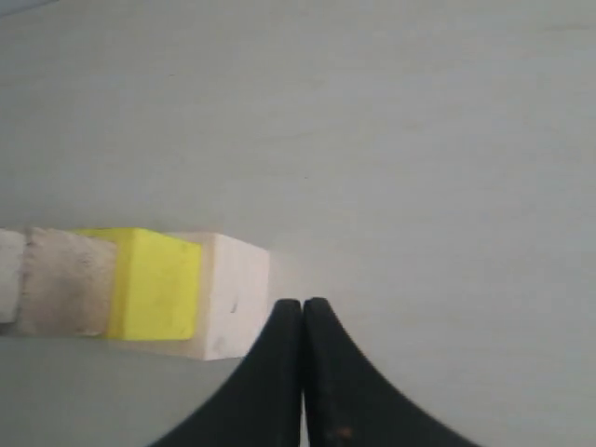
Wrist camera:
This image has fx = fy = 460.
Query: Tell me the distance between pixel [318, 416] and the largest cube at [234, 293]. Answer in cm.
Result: 24.6
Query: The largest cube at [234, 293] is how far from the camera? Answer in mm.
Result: 315
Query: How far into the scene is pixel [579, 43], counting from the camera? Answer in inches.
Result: 12.4
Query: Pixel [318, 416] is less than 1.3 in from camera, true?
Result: no
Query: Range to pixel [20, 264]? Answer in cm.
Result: 20.1
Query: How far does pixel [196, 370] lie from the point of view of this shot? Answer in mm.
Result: 369
